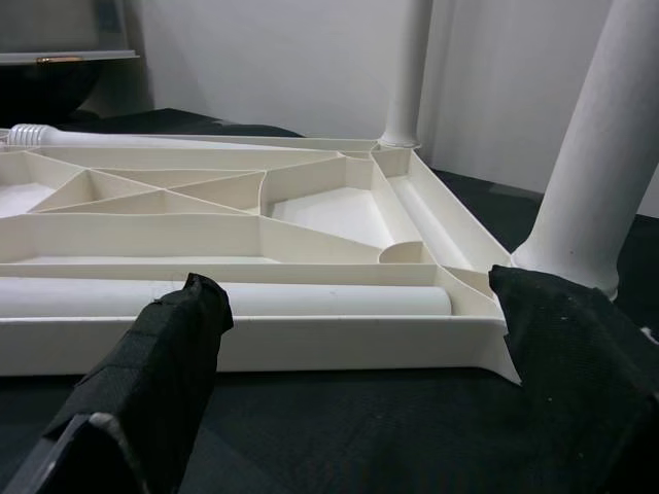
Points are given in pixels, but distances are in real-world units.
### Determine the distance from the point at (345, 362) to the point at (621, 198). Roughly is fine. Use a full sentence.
The distance of the point at (345, 362) from the point at (621, 198) is about 15 cm.

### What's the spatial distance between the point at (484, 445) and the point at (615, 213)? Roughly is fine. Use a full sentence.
distance from the point at (484, 445) to the point at (615, 213) is roughly 12 cm

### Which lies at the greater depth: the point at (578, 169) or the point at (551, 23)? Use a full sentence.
Of the point at (578, 169) and the point at (551, 23), the more remote from the camera is the point at (551, 23).

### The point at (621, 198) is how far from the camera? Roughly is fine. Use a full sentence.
The depth of the point at (621, 198) is 17 cm.

